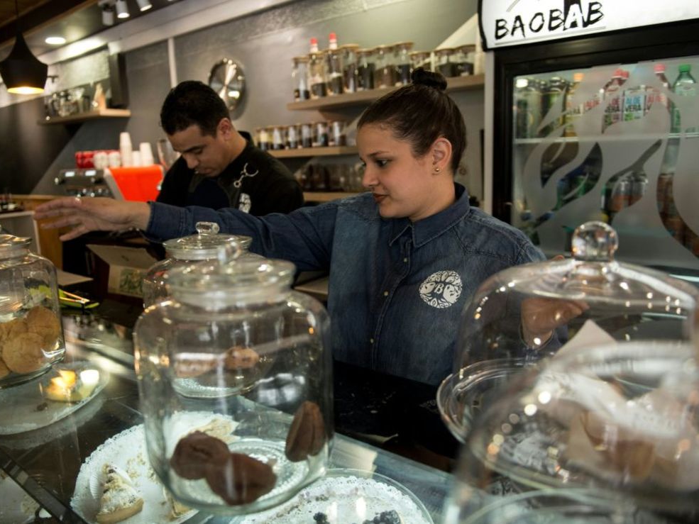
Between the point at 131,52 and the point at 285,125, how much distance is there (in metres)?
2.52

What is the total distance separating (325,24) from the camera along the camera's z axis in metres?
4.20

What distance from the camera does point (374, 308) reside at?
1568 mm

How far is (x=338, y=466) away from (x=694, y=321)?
1.68 ft

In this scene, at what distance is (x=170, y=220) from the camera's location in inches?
61.7

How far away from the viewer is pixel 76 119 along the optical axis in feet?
20.7

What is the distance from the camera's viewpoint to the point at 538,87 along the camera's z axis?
9.56ft

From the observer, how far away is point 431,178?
1.51m

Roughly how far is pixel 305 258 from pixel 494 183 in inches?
60.5

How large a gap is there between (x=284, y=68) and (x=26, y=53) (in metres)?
1.87

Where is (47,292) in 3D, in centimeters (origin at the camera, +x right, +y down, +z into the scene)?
(-66, 7, 118)

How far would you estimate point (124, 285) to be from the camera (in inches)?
97.0

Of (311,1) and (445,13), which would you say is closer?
(445,13)

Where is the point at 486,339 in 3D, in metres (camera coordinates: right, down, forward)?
(0.23, 0.13, 0.92)

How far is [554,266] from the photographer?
0.72 meters

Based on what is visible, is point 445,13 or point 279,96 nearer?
point 445,13

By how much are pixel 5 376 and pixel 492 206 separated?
2.52 m

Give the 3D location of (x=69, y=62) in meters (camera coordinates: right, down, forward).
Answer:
(-3.46, -2.46, 6.69)

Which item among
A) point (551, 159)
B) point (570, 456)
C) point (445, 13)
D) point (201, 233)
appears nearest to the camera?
point (570, 456)

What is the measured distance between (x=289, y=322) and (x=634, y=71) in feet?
8.46

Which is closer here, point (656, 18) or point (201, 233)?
point (201, 233)

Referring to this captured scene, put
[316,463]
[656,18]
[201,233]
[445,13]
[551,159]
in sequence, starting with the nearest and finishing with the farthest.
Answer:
[316,463]
[201,233]
[656,18]
[551,159]
[445,13]

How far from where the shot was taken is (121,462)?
0.84 m
